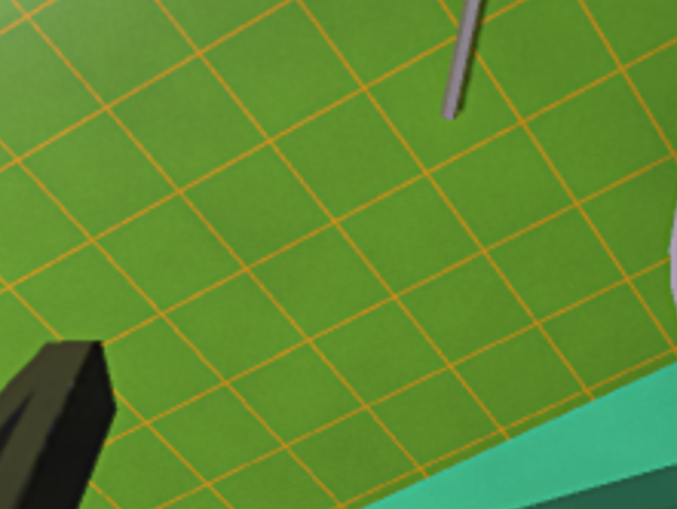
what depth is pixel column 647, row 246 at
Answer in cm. 23 cm
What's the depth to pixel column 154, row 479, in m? 0.27 m
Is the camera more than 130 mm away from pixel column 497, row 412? yes
